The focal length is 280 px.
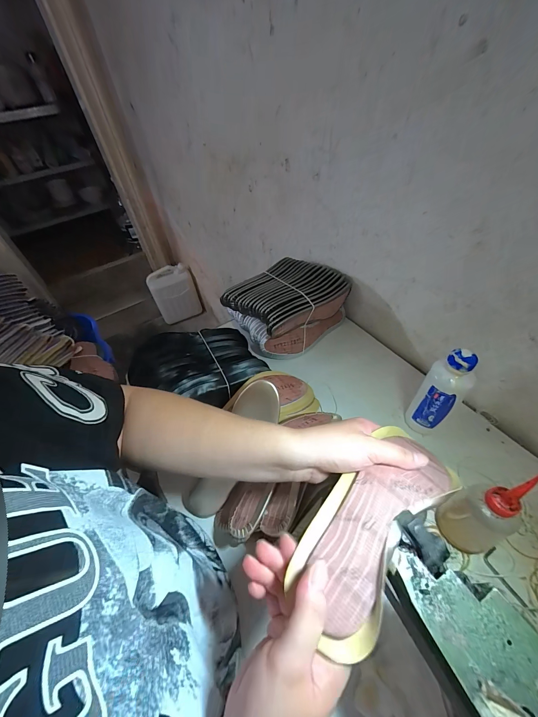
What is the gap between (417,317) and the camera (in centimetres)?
51.1

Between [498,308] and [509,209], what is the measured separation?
0.127 meters

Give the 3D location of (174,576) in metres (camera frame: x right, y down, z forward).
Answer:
(-0.083, 0.192, 0.245)

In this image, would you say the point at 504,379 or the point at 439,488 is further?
the point at 504,379

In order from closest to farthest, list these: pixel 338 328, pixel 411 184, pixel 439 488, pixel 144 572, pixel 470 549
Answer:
pixel 144 572
pixel 439 488
pixel 470 549
pixel 411 184
pixel 338 328

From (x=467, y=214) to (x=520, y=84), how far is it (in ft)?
0.401

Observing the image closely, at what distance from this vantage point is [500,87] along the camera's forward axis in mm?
284

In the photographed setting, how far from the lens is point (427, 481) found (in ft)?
0.880

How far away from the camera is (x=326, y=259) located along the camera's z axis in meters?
0.649

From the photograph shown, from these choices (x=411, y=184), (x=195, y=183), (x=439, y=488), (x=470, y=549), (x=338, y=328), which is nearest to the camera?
(x=439, y=488)

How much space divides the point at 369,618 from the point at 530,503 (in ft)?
1.161

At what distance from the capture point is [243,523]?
364 mm

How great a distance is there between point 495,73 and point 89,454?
1.770 ft

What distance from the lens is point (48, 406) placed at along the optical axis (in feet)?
0.771

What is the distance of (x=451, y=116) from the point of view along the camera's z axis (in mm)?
330

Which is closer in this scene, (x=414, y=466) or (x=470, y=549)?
(x=414, y=466)

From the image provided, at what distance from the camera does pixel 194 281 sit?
1.652 metres

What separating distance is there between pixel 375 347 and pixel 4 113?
2558 mm

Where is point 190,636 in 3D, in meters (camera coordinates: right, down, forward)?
(-0.068, 0.240, 0.241)

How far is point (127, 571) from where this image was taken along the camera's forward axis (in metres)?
0.198

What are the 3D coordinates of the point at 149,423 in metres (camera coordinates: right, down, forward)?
(-0.132, 0.072, 0.308)

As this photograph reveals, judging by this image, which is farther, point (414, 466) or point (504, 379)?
point (504, 379)
